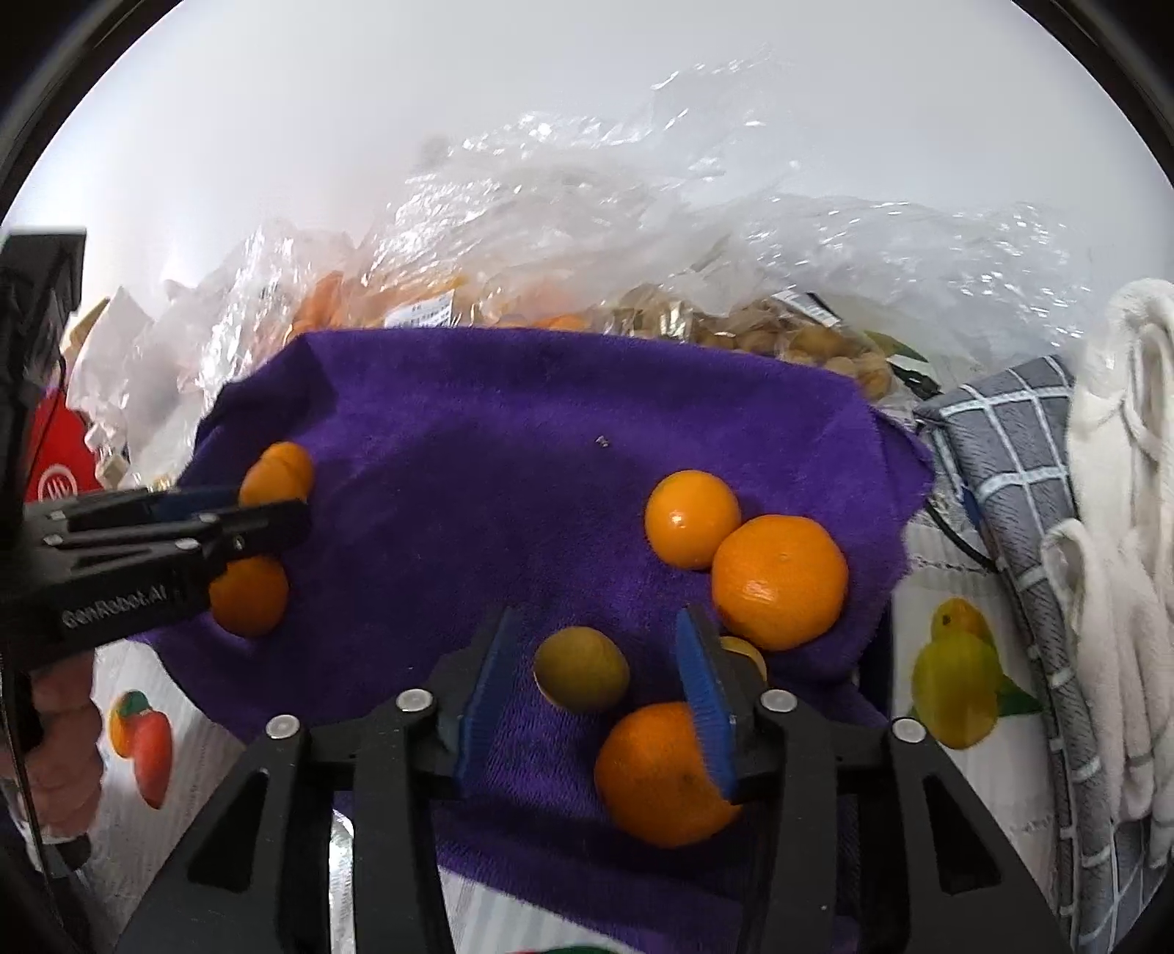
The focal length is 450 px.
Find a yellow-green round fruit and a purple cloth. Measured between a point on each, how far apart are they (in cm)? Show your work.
Yellow-green round fruit: pixel (580, 671), depth ≈ 11.9 cm
Purple cloth: pixel (486, 465), depth ≈ 19.8 cm
Offset in the image plane ≈ 7.7 cm
Depth offset = 19.8 - 11.9 = 7.9 cm
Straight-line distance = √(offset in the image plane² + depth offset²) = √(7.7² + 7.9²) = 11.0 cm
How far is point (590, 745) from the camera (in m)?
0.12
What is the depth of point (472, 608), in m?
0.15
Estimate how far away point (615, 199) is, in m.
0.21
